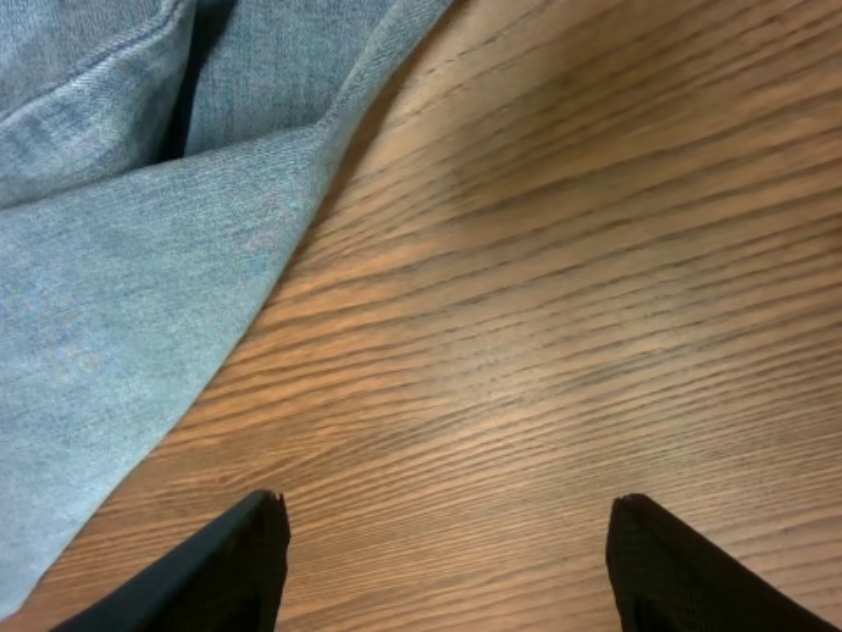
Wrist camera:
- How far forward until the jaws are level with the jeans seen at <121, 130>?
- 4.1 inches in the pointing direction.
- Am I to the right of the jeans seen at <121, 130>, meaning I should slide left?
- yes
